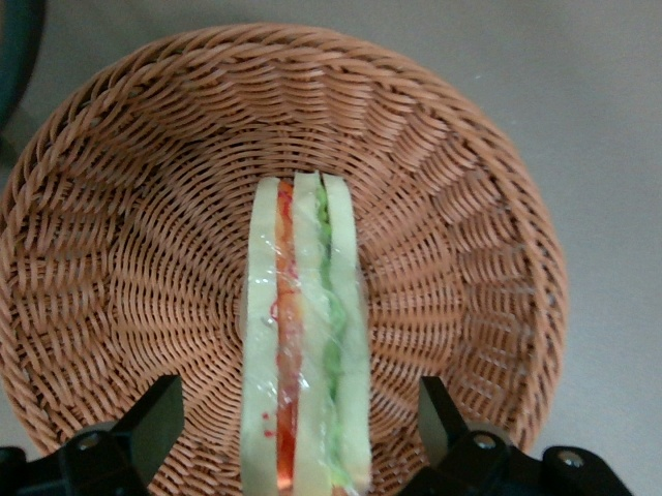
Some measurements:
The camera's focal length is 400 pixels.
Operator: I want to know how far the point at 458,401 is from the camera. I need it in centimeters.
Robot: 23.4cm
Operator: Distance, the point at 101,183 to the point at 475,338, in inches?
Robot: 8.9in
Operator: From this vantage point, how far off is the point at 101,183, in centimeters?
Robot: 21.6cm
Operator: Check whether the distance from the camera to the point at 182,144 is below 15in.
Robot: yes
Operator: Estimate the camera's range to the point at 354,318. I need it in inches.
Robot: 6.5in
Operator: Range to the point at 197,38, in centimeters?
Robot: 17.9cm
